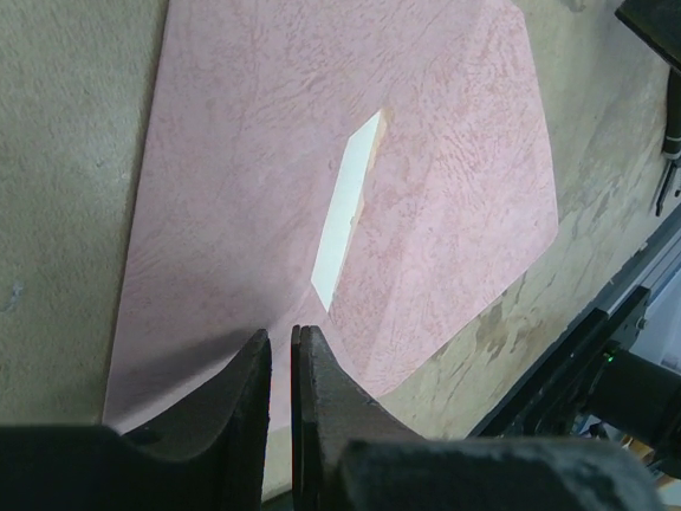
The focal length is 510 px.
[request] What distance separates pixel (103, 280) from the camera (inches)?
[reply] 4.6 in.
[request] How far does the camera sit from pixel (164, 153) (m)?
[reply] 0.115 m.
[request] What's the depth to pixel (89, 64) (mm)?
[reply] 98 mm.
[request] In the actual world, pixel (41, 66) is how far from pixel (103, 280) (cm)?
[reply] 4.8 cm.
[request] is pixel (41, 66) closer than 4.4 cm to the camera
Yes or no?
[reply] No.
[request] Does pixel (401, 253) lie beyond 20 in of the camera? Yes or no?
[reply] No.
